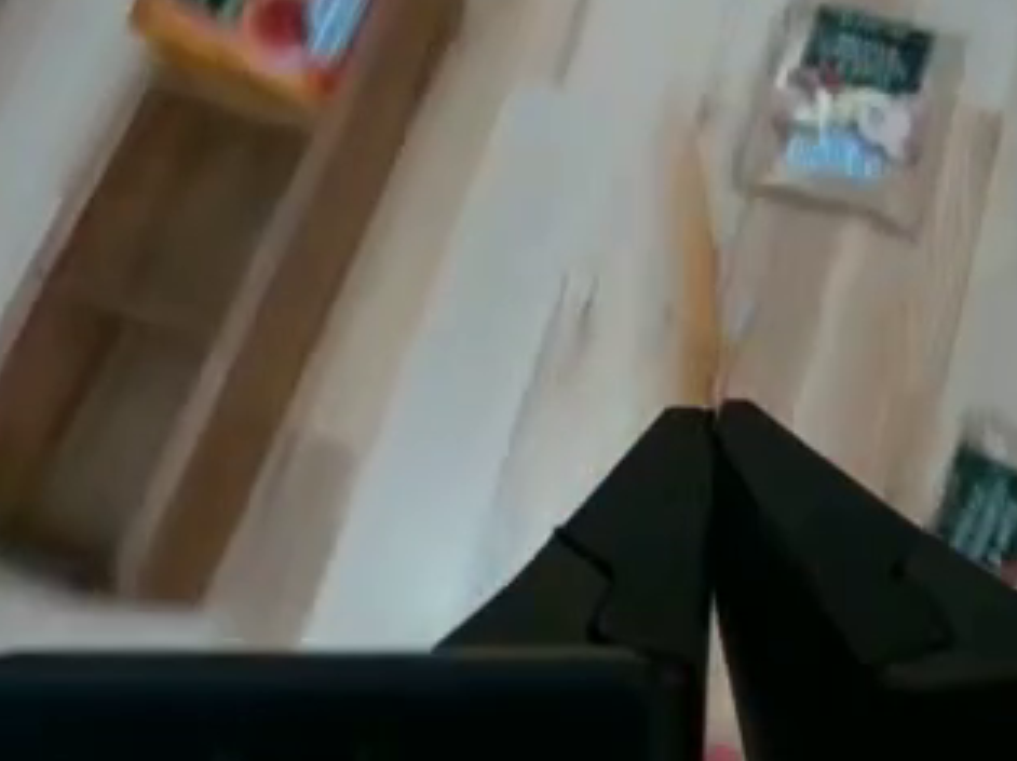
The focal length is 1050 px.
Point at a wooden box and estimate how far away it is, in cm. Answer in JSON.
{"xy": [89, 474], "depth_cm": 34.8}
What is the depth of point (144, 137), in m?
0.35
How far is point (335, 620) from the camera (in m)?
0.33
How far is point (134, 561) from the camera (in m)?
0.30
